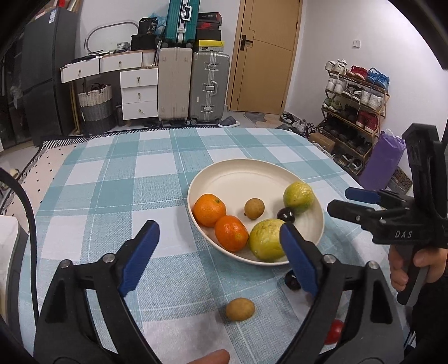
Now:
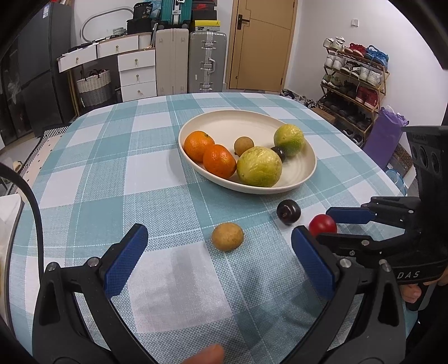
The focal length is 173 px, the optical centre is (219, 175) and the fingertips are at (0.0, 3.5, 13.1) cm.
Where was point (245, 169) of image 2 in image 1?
[259, 247]
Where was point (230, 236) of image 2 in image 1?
[242, 310]
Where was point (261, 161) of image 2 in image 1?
[275, 240]
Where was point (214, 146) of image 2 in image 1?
[226, 218]
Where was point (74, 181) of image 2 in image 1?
[77, 234]
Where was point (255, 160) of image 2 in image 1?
[269, 239]
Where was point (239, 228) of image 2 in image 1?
[251, 303]
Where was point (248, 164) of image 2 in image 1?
[262, 242]
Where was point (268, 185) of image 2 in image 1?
[279, 258]
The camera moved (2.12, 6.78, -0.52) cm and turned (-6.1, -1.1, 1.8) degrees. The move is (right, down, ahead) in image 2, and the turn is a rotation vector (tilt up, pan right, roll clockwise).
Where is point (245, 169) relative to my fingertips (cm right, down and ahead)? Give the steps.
In image 1: (259, 247)
Lens distortion: too large to triangulate
Depth: about 19.4 cm
Right of the camera = (x - centre x) * depth / focal length = (245 - 219) * 19.4 / 173 = 2.9 cm
Down from the camera = (y - centre y) * depth / focal length = (169 - 175) * 19.4 / 173 = -0.7 cm
From the fingertips = (right, down, depth) - fingertips = (2.9, -0.7, 19.4) - (0.0, 3.5, 13.1) = (2.9, -4.2, 6.3) cm
Is that point where the fingertips would close? no
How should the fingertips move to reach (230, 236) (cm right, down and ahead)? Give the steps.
In image 1: (242, 310)
Lens distortion: too large to triangulate
Depth: about 15.1 cm
Right of the camera: about 1.0 cm
Down from the camera: about 5.6 cm
From the fingertips = (right, down, depth) - fingertips = (1.0, 5.6, 15.1) - (0.0, 3.5, 13.1) = (1.0, 2.1, 2.0) cm
Is that point where the fingertips would close? no
